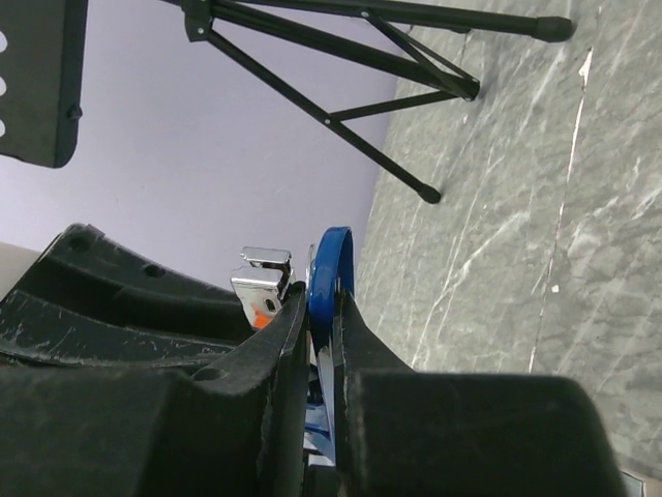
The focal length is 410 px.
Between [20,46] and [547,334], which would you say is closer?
[547,334]

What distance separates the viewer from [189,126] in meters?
0.752

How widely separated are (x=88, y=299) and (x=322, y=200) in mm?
641

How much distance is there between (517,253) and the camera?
321 mm

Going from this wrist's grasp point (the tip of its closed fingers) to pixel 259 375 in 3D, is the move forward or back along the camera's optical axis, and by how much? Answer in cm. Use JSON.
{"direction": "back", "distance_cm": 7.8}

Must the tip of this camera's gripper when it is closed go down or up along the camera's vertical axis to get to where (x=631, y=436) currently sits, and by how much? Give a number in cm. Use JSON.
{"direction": "down", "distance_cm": 7.7}

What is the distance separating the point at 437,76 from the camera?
0.407m

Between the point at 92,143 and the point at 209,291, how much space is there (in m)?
0.691

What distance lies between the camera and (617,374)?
21.6 cm

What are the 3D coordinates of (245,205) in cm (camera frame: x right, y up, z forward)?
(-17.6, 7.7, 77.2)

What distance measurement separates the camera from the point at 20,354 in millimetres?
144

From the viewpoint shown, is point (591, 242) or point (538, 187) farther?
point (538, 187)

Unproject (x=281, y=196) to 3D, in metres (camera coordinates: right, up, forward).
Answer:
(-0.109, 0.096, 0.785)

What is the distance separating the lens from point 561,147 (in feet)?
0.976

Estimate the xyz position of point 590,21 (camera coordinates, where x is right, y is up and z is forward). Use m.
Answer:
(0.185, 0.166, 0.297)

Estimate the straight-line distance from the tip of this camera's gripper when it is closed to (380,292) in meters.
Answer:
0.481

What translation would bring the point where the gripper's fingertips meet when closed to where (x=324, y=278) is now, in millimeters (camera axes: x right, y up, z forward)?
(1, 9, -27)

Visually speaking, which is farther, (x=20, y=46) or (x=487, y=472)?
(x=20, y=46)

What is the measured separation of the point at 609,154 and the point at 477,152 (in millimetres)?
174

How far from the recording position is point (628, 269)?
0.733 ft

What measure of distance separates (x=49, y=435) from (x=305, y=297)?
10.0cm

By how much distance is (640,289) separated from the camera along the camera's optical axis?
0.701 feet

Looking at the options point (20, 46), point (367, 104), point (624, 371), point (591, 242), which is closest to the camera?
point (624, 371)

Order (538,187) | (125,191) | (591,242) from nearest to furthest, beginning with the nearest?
(591,242) → (538,187) → (125,191)

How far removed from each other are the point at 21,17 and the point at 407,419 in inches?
21.34

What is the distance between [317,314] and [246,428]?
0.218 feet

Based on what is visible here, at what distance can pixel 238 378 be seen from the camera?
70 millimetres
